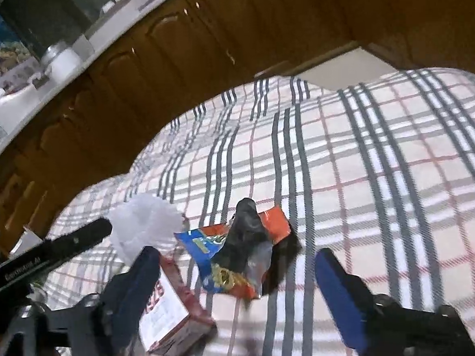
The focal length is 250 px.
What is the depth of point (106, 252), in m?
0.29
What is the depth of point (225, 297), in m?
0.17
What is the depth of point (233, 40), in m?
1.14
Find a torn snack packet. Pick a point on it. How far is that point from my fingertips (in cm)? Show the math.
Where the fingertips would meet: pixel (237, 252), depth ≈ 12.9 cm
Torn snack packet: pixel (231, 255), depth ≈ 15.4 cm
Ahead = object depth − fingertip depth = 15.4 − 12.9 = 2.5 cm
Right of the fingertips ≈ -0.3 cm
Down from the fingertips ≈ 0.9 cm
Straight-line distance = √(ahead² + right² + down²) = √(2.5² + (-0.3)² + 0.9²) = 2.7 cm
